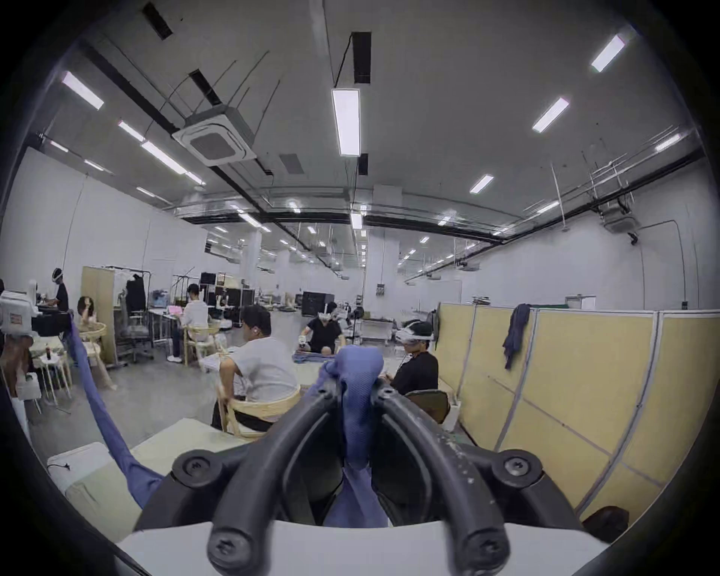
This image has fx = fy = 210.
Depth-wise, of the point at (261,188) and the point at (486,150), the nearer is the point at (486,150).
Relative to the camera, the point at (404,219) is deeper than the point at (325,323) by 2.80 m.
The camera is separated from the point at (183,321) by 2.48 m.
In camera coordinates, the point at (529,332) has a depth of 1.25 m.
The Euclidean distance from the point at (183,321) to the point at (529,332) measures 4.15 m.
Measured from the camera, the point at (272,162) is 5.54 m away.
